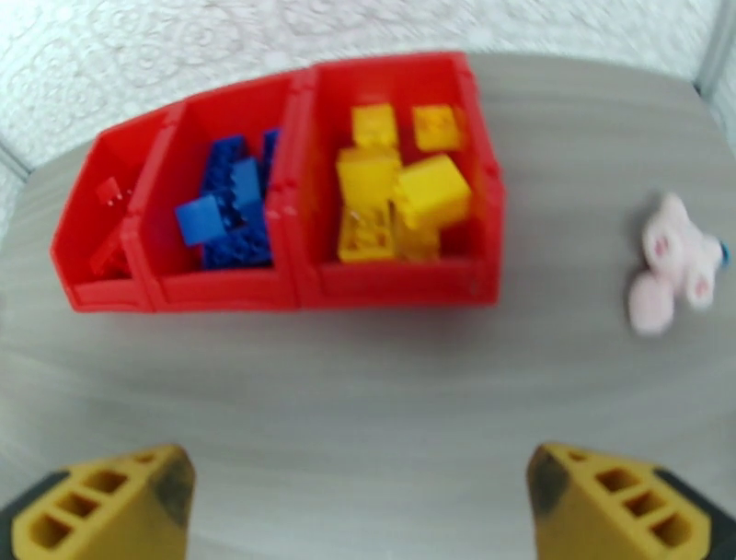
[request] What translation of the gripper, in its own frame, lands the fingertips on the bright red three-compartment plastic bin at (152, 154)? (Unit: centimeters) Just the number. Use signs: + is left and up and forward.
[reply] [17.1, 5.7, 22.0]
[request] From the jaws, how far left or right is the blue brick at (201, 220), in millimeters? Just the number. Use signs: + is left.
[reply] 126
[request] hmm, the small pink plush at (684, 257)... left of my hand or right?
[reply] right
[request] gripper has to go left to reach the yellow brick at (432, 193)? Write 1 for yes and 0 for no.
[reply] 0
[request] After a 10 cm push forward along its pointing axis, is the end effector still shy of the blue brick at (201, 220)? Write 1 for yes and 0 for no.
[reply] 1
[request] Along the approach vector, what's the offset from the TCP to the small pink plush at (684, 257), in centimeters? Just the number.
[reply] 11.7
